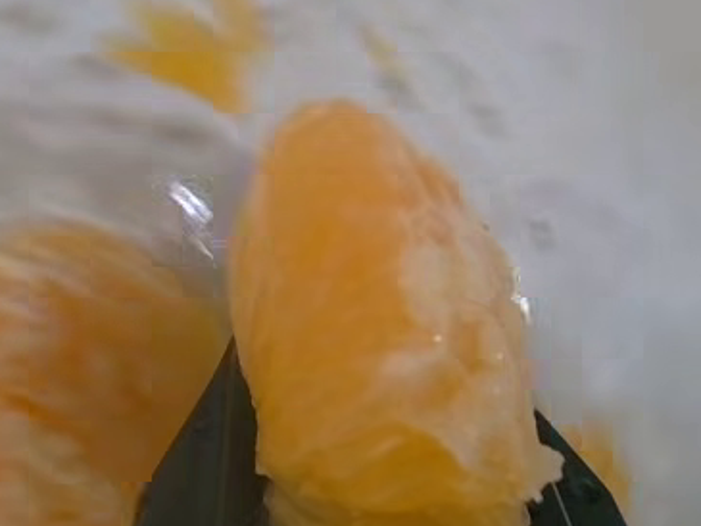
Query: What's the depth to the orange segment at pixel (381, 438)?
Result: Approx. 2 inches.
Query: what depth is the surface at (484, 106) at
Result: Approx. 5 inches.
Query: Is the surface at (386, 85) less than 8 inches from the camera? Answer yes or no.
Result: Yes.
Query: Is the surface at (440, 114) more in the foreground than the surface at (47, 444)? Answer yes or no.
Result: No.
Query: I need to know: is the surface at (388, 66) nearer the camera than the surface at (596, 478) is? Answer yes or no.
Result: No.
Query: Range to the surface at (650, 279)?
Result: Approx. 5 inches.
